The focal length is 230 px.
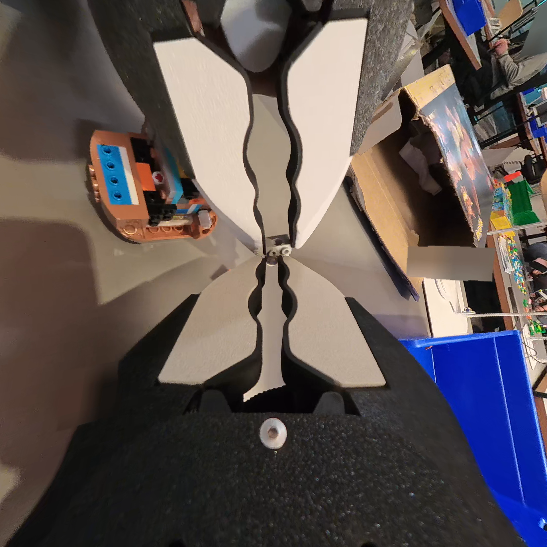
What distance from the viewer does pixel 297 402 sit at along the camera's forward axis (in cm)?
19.4

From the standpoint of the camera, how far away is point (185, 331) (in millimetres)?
78

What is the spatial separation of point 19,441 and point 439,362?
0.455 m

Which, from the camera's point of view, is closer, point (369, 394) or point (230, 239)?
point (369, 394)

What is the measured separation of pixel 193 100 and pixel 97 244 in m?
0.111

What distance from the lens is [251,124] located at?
8.7cm

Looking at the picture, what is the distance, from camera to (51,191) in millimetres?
133

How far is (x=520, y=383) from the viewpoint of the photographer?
0.289 m

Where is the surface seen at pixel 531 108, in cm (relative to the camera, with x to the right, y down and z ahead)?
(302.7, -193.8, 269.0)

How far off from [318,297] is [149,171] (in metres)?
0.116

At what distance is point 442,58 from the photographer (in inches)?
120.02

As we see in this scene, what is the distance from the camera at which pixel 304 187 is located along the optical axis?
0.342 feet

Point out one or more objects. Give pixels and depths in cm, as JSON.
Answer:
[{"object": "open cardboard box", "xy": [429, 183], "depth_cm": 42.4}, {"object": "grey table", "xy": [59, 266], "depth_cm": 13.0}, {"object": "blue bin", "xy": [488, 414], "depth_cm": 30.5}, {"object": "small grey brick", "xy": [279, 250], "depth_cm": 13.5}, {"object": "blue brick", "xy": [114, 173], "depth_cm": 11.9}]

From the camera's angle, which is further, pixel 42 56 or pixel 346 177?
pixel 346 177

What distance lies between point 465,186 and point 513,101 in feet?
13.550

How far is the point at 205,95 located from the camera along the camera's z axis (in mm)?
78

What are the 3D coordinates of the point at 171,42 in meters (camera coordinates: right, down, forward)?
(-0.031, -0.070, 0.069)

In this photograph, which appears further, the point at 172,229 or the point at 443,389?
the point at 443,389
